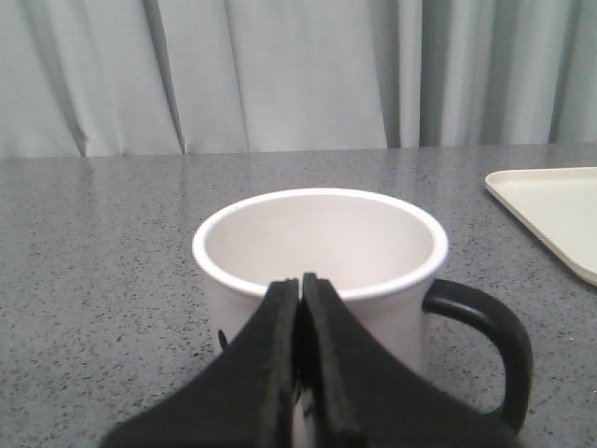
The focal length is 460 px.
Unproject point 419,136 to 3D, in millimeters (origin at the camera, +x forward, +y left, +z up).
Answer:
(641, -168, 93)

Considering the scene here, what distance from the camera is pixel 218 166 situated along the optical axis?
56.1 cm

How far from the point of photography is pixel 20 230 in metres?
0.402

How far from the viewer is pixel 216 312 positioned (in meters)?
0.156

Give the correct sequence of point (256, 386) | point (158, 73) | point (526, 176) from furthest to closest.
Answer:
1. point (158, 73)
2. point (526, 176)
3. point (256, 386)

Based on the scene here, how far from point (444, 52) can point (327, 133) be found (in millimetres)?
182

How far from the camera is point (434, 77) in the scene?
0.611 metres

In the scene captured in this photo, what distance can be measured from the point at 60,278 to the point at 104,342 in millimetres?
93

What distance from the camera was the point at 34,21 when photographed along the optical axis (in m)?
0.561

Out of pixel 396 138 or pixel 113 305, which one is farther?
pixel 396 138

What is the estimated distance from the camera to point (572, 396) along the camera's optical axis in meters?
0.205

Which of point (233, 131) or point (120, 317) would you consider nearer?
point (120, 317)

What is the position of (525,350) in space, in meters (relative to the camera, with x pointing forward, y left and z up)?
(0.142, -0.070, -0.045)

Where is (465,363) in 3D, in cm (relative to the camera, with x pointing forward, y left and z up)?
(22.7, -8.2, -7.9)

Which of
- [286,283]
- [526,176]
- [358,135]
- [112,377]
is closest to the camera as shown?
[286,283]

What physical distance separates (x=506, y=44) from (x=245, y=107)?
1.146 feet

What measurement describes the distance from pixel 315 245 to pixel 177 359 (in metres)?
0.095

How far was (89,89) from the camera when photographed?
1.939 feet

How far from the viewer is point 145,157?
2.013 ft

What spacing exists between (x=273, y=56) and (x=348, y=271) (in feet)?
1.399

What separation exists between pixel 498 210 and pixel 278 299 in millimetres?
349

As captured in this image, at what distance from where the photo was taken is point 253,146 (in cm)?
62.8
